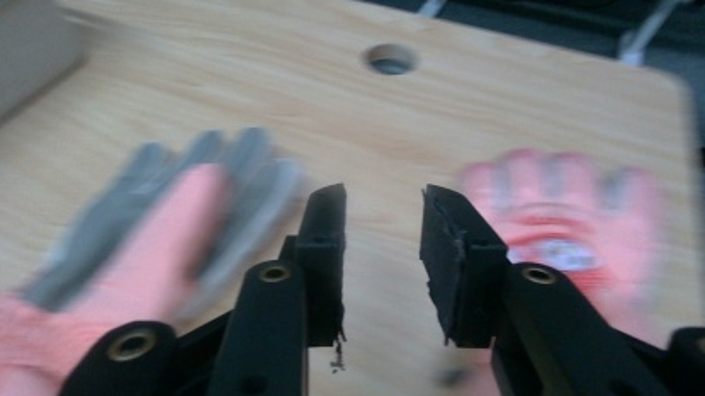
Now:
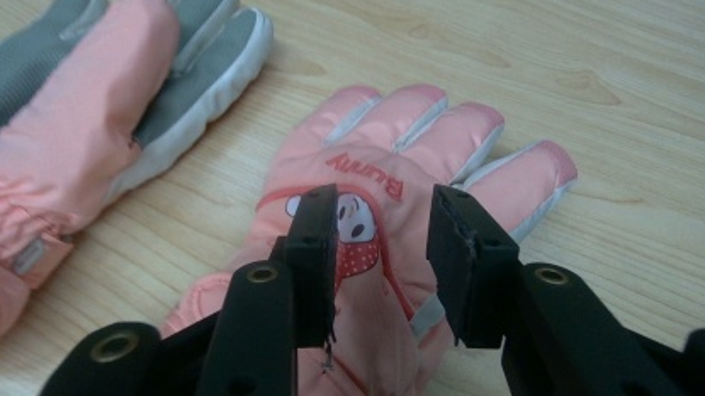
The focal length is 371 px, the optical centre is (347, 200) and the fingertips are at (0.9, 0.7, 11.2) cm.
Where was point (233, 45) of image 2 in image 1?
[266, 191]
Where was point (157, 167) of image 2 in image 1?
[211, 298]
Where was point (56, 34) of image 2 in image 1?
[130, 191]
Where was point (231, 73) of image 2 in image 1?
[264, 214]
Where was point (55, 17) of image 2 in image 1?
[129, 176]
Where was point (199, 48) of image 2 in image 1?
[238, 194]
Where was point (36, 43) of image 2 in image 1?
[116, 201]
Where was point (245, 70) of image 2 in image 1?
[276, 210]
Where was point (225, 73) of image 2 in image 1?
[257, 214]
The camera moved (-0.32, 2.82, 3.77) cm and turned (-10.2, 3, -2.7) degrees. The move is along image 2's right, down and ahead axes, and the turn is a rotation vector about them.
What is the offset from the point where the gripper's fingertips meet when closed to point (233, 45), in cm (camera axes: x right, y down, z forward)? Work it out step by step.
Same point in image 1: (266, 191)
Lens distortion: small
With the camera's turn undone = (266, 191) rotated by (10.2, -3, 2.7) degrees = (245, 119)
Disparity in y = 119 - 45 = 74 px
Pixels from centre = 119 - 200 = -81 px
Depth = (focal length * move down - pixels from centre * move ahead) / disparity = (371 * 2.82 - (-81) * 3.77) / 74 = (1046.22 - (-305.37)) / 74 = 1351.59 / 74 = 18.3 cm
Right of the camera = (x - centre x) * depth / focal length = (233 - 347) * 18.3 / 371 = -5.6 cm
Down from the camera = (y - centre y) * depth / focal length = (45 - 200) * 18.3 / 371 = -7.6 cm
Offset = (right, down, depth) - fingertips = (-5.6, -7.6, 18.3) - (0.9, 0.7, 11.2) = (-6.5, -8.3, 7.1) cm
Is that point where the fingertips would close? no
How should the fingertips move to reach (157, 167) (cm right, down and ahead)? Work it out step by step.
Same point in image 1: (211, 298)
Lens distortion: small
With the camera's turn undone = (211, 298) rotated by (10.2, -3, 2.7) degrees = (190, 224)
Disparity in y = 224 - 167 = 57 px
Pixels from centre = 224 - 200 = 24 px
Depth = (focal length * move down - pixels from centre * move ahead) / disparity = (371 * 2.82 - 24 * 3.77) / 57 = (1046.22 - 90.48) / 57 = 955.74 / 57 = 16.8 cm
Right of the camera = (x - centre x) * depth / focal length = (157 - 347) * 16.8 / 371 = -8.6 cm
Down from the camera = (y - centre y) * depth / focal length = (167 - 200) * 16.8 / 371 = -1.5 cm
Offset = (right, down, depth) - fingertips = (-8.6, -1.5, 16.8) - (0.9, 0.7, 11.2) = (-9.5, -2.2, 5.6) cm
Is that point where the fingertips would close? no
